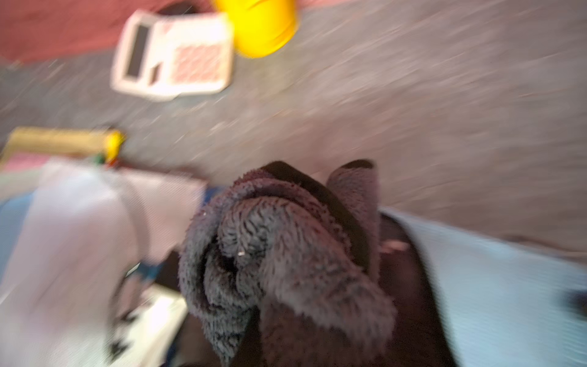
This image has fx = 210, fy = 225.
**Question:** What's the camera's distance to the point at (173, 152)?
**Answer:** I'd say 27.8cm.

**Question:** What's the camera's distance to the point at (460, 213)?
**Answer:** I'd say 18.6cm.

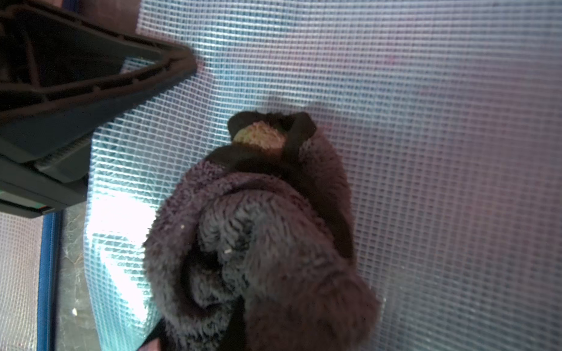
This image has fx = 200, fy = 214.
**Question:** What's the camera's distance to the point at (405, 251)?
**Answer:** I'd say 9.2cm.

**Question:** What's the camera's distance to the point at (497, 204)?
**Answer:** I'd say 8.2cm.

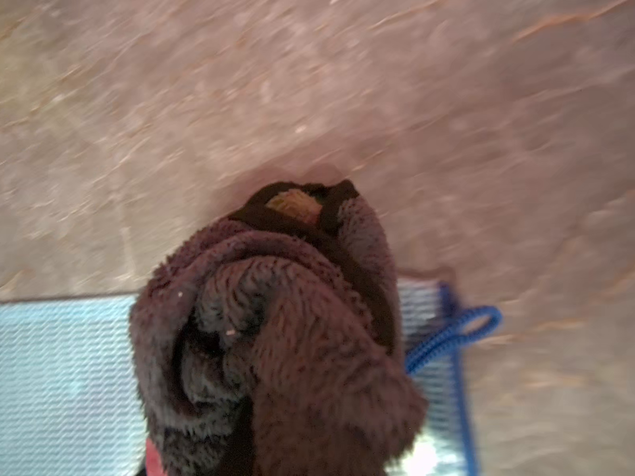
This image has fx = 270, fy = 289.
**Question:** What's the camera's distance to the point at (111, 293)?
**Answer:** I'd say 11.8cm.

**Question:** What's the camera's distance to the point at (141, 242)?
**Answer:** I'd say 12.0cm.

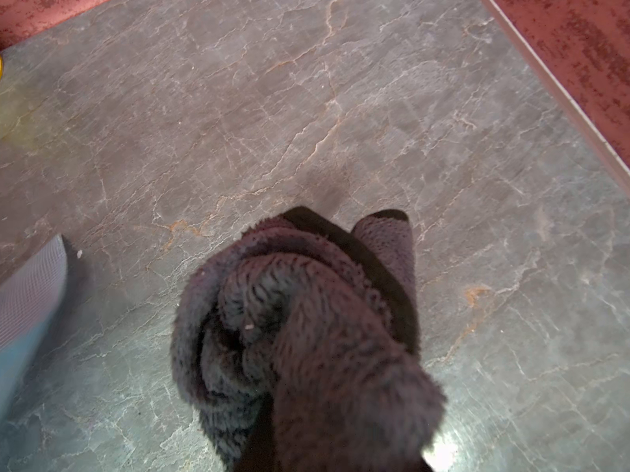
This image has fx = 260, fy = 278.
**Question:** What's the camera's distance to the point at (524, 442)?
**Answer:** I'd say 18.6cm.

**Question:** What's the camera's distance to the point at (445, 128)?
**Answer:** I'd say 24.2cm.

